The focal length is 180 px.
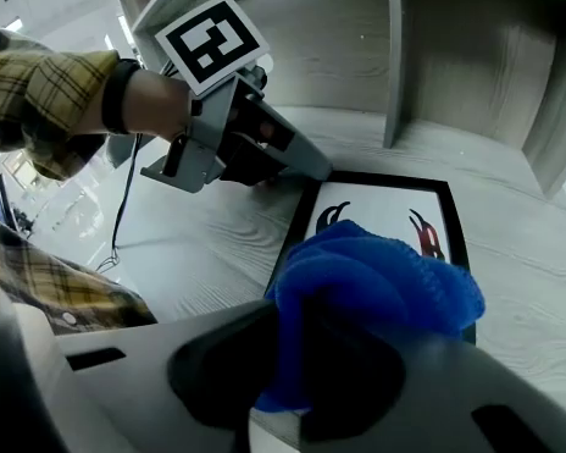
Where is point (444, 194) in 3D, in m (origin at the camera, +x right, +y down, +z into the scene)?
(0.165, -0.028, 0.147)

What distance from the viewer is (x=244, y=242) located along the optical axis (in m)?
0.184

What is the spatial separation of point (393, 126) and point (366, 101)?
0.485 ft

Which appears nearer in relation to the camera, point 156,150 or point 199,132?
point 199,132

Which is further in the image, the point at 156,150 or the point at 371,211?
the point at 156,150

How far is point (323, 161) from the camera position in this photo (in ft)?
0.556

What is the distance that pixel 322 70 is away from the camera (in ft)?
0.930

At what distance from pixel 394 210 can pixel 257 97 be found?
156 millimetres

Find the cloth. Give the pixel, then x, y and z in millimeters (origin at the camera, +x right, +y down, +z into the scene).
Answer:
(373, 286), at (50, 34, 94)

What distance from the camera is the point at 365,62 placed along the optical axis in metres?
0.229

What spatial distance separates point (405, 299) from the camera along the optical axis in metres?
0.088

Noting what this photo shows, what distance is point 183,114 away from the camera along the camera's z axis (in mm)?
122

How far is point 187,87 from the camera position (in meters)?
0.111

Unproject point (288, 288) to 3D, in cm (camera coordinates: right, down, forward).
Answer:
(0.3, 3.5, 10.2)

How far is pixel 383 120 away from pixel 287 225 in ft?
0.886

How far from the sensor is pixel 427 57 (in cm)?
16.6

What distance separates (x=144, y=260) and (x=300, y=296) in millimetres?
207

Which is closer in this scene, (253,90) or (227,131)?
(253,90)

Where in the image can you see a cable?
[125, 195]
